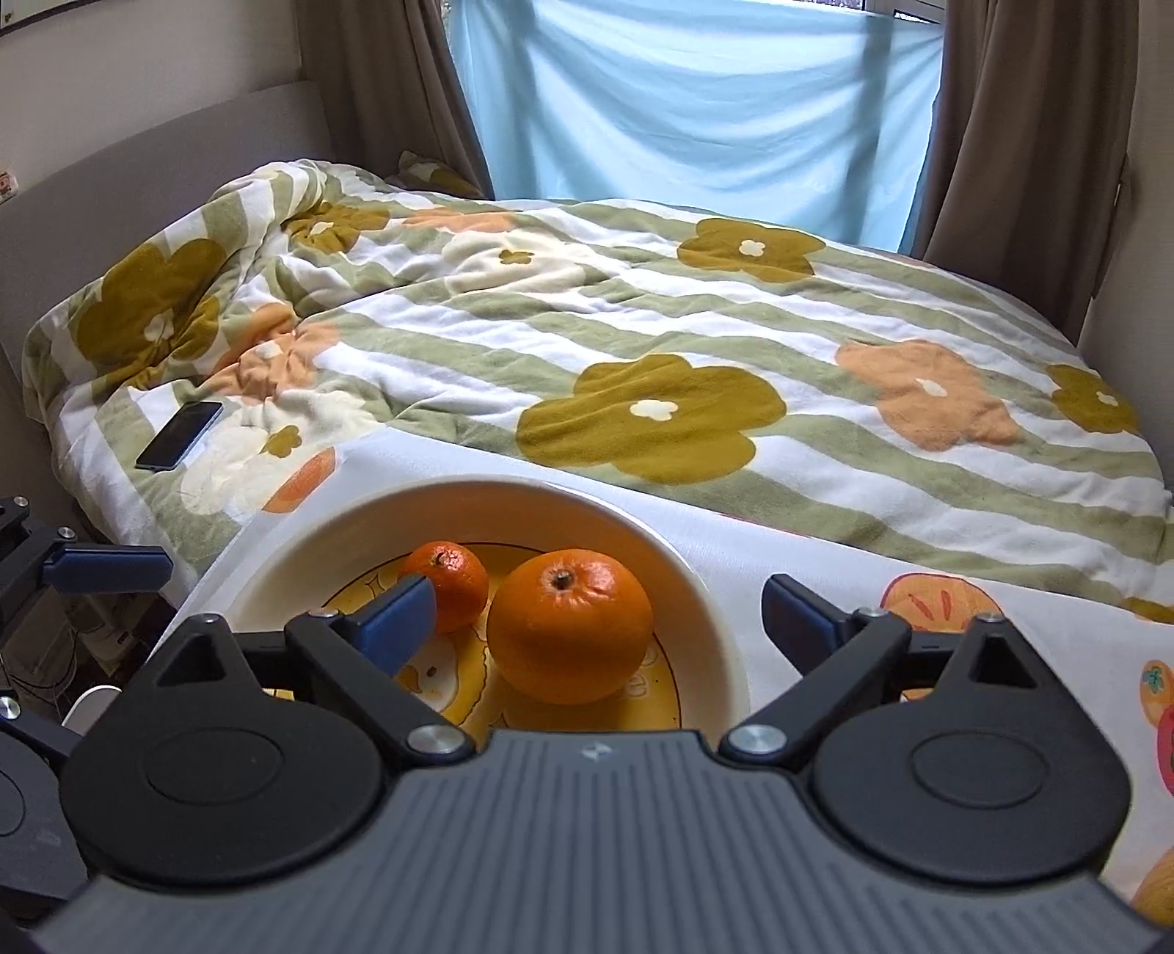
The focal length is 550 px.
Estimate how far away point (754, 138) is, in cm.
118.4
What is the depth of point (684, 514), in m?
0.27
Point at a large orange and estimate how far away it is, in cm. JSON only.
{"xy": [569, 624], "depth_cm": 16.7}
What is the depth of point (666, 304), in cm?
82.4
